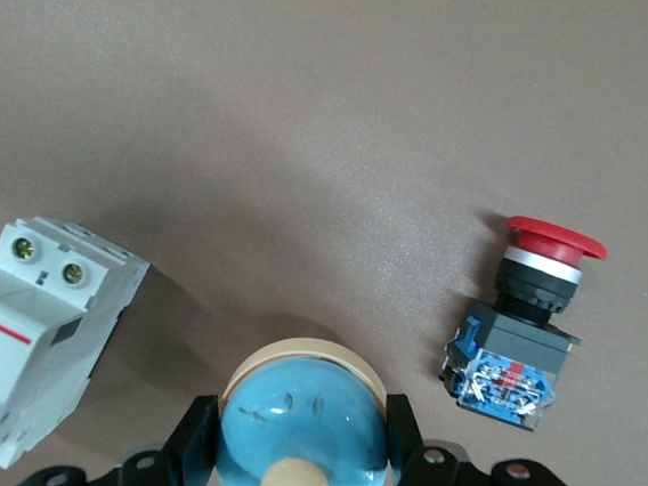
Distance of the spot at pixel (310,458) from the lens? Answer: Approx. 12.8 centimetres.
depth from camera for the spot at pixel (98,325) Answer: Approx. 16.1 centimetres.
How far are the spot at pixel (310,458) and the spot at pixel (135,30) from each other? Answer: Approx. 17.5 centimetres.
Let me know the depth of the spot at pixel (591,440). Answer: Approx. 19.6 centimetres.
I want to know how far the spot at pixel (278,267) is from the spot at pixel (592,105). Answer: Approx. 15.2 centimetres.
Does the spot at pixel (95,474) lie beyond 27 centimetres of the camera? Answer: No.
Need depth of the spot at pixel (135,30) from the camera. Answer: Approx. 18.1 centimetres.
